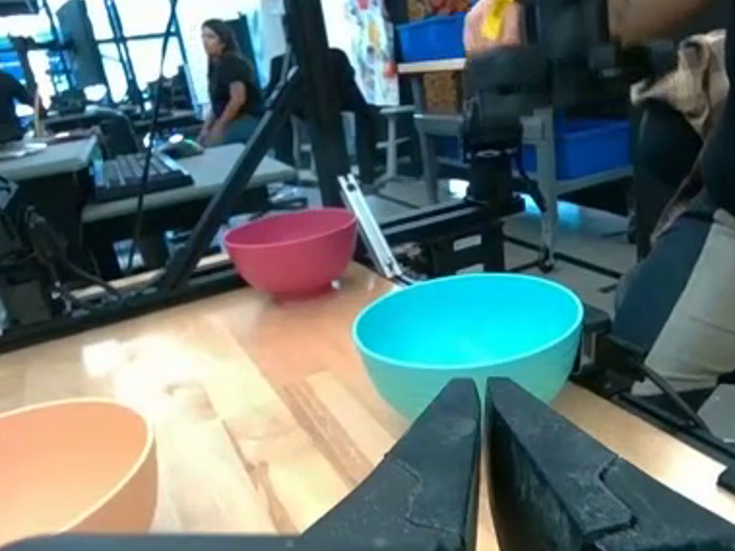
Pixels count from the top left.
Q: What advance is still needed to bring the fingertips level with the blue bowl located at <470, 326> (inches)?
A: 13.5
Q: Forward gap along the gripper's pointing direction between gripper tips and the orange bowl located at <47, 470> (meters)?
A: 0.203
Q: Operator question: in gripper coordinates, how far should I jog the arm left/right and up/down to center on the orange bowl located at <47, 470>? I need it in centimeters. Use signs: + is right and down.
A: (-22.8, 15.5)
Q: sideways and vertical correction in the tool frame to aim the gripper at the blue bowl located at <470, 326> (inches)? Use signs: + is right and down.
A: (0.7, 4.8)
